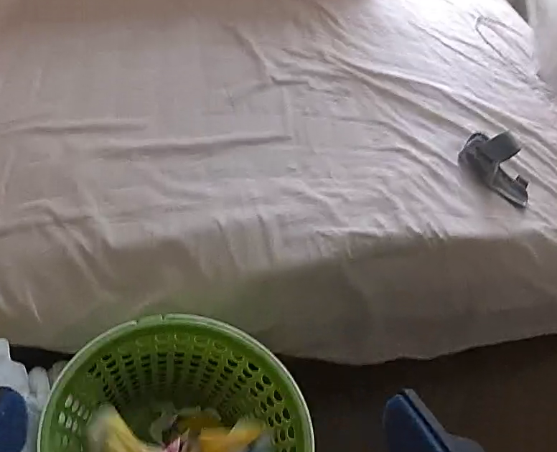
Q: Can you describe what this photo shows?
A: The photo looks down on a bed with a pale, creased sheet, with a small dark grey strap-like object lying on it toward the right. In front of the bed is a green plastic container holding a jumble of colourful items, including something yellow. Blue parts that may belong to a gripper show at the lower edges, and the floor beside the bed is dark.
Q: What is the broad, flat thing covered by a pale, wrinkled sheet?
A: A bed
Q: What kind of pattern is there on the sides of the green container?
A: Its sides have rows of small holes all the way around.
Q: the bed at (184, 112) further from lens than the basket at (62, 427)
(yes/no)
A: Yes
Q: Is it pixel (23, 382) or pixel (411, 225) that's farther from the camera?
A: Pixel (411, 225) lies farther out.
